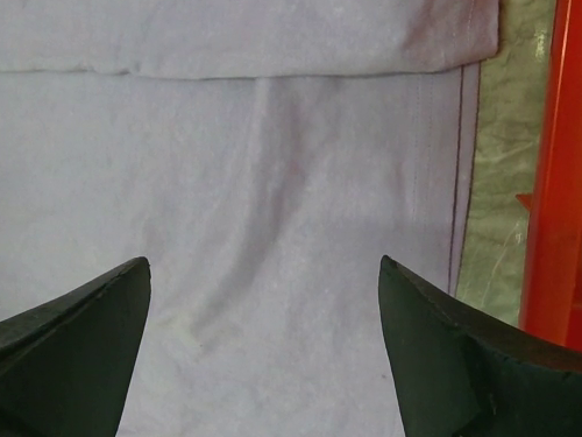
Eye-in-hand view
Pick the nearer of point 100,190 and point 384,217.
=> Point 384,217.
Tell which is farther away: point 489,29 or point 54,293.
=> Point 54,293.
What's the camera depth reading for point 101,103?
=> 10.6 in.
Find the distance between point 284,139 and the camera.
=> 9.7 in.
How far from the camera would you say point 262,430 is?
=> 11.9 in.
